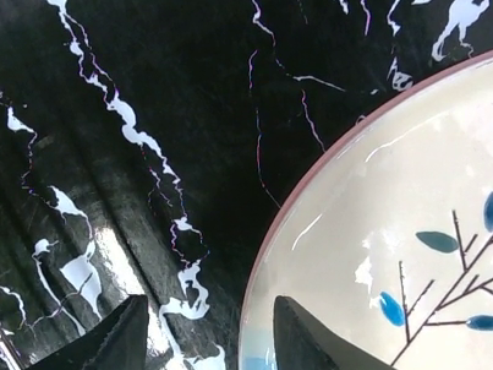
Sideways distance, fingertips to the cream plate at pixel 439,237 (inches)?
right: 2.9 in
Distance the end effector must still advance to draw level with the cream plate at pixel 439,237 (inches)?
0.7 in
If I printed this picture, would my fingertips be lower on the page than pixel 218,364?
no
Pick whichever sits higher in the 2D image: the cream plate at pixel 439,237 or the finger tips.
the cream plate at pixel 439,237
